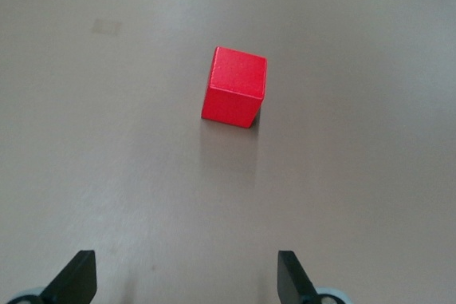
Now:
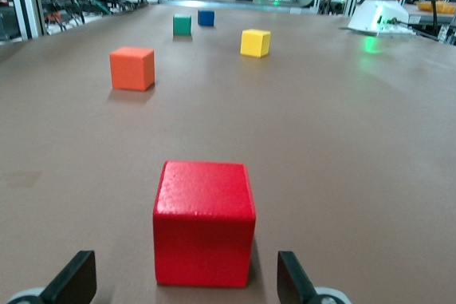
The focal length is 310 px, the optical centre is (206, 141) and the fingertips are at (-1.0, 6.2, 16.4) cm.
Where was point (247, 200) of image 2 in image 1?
[261, 86]
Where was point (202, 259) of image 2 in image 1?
[228, 111]
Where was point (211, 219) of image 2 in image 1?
[238, 94]
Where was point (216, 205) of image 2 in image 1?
[243, 86]
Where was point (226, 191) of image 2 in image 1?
[250, 78]
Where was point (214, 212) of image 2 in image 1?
[241, 91]
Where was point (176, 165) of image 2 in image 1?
[223, 51]
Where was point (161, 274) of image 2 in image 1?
[205, 114]
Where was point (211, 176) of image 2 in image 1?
[243, 65]
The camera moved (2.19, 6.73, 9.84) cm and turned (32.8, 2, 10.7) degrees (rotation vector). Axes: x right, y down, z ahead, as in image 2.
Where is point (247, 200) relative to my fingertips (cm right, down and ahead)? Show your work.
Match in image 1: (261, 86)
Lens distortion: small
With the camera's turn undone = (261, 86) rotated by (-32.8, -2, -10.7) degrees = (258, 260)
Disparity in y = 260 - 200 = 60 px
Pixels from centre = 260 - 141 = 119 px
Depth = (focal length * move down - pixels from centre * move ahead) / disparity = (310 * 6.73 - 119 * 9.84) / 60 = (2086.3 - 1170.96) / 60 = 915.34 / 60 = 15.3 cm
Right of the camera = (x - centre x) * depth / focal length = (247 - 206) * 15.3 / 310 = 2.0 cm
Down from the camera = (y - centre y) * depth / focal length = (200 - 141) * 15.3 / 310 = 2.9 cm
From the fingertips = (right, down, depth) - fingertips = (2.0, 2.9, 15.3) - (-1.0, 6.2, 16.4) = (3.0, -3.3, -1.1) cm
Between the fingers? no
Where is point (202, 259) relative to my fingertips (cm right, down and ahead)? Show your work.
Match in image 1: (228, 111)
Lens distortion: small
With the camera's turn undone = (228, 111) rotated by (-32.8, -2, -10.7) degrees = (230, 296)
Disparity in y = 296 - 259 = 37 px
Pixels from centre = 296 - 141 = 155 px
Depth = (focal length * move down - pixels from centre * move ahead) / disparity = (310 * 6.73 - 155 * 9.84) / 37 = (2086.3 - 1525.2) / 37 = 561.1 / 37 = 15.2 cm
Right of the camera = (x - centre x) * depth / focal length = (202 - 206) * 15.2 / 310 = -0.2 cm
Down from the camera = (y - centre y) * depth / focal length = (259 - 141) * 15.2 / 310 = 5.8 cm
From the fingertips = (right, down, depth) - fingertips = (-0.2, 5.8, 15.2) - (-1.0, 6.2, 16.4) = (0.8, -0.4, -1.2) cm
Between the fingers? yes
